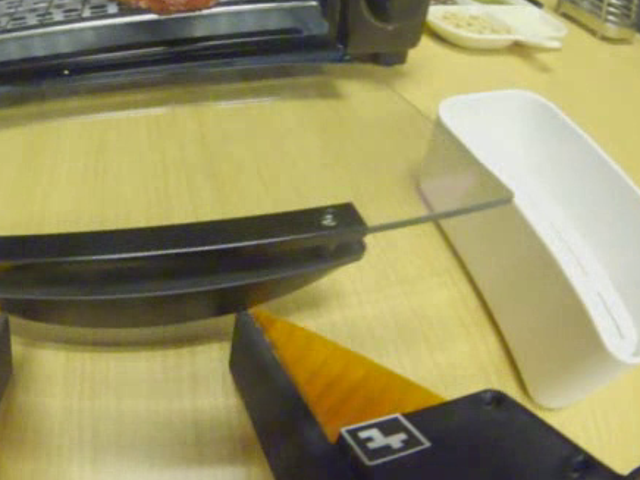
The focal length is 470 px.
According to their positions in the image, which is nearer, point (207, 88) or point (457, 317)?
point (457, 317)

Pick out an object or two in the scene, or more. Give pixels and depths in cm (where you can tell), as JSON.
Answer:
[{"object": "white rectangular bin", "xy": [571, 247]}, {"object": "white dish", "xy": [482, 27], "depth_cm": 37.1}]

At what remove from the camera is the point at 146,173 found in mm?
215

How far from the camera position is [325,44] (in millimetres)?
269

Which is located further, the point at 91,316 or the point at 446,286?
the point at 446,286

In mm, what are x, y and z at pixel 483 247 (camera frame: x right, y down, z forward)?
(69, 7, 186)

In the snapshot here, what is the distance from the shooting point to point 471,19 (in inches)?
14.76

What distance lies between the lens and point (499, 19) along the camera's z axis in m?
0.392

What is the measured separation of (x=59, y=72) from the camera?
0.728 feet

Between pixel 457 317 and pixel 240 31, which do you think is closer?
pixel 457 317

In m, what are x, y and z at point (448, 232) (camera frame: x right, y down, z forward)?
(0.060, -0.001, 0.212)

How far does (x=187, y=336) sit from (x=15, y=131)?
6.98 inches

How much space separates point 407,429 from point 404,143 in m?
0.200

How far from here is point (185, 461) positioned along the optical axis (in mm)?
131

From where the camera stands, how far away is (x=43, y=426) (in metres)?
0.125

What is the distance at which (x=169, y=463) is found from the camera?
0.129m

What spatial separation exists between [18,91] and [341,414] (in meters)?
0.248

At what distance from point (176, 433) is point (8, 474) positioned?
0.057 meters
